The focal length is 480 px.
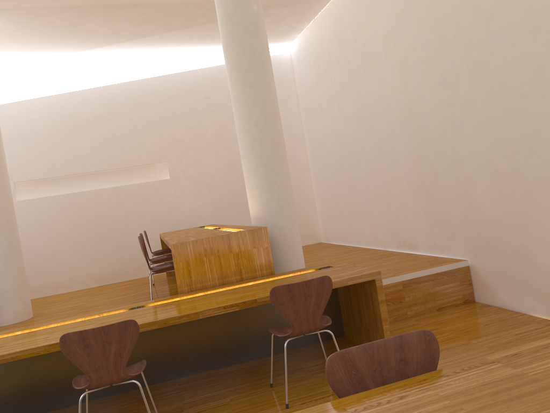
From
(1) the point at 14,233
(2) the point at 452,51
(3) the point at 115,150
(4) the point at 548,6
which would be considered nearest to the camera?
(4) the point at 548,6

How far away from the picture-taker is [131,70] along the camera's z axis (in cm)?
719

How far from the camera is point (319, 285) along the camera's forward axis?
9.16 ft

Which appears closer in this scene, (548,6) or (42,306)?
(548,6)

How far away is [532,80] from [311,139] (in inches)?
173

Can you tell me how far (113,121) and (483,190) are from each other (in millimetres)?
5224

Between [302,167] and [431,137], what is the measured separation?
3403 mm

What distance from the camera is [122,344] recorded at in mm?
2468

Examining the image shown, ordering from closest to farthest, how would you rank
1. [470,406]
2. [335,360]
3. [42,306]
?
[470,406] < [335,360] < [42,306]

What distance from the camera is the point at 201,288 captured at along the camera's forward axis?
363 centimetres

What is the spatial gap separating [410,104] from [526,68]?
148 centimetres

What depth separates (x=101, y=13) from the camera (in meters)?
5.44

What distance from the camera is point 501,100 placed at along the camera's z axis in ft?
11.7

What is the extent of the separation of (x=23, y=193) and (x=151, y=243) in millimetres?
1940

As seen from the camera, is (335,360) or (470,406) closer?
(470,406)

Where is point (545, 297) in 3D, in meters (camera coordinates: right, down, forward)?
(1.97, 0.66, 3.47)

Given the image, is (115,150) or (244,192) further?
(244,192)

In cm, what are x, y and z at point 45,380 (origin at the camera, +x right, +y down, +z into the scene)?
(-158, 120, 328)

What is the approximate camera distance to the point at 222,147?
739cm

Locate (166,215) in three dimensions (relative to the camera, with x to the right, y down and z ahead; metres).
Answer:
(-1.63, 0.14, 7.14)

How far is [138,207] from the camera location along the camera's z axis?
7.04 m

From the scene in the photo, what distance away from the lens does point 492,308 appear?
3.95 meters

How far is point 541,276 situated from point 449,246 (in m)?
1.06
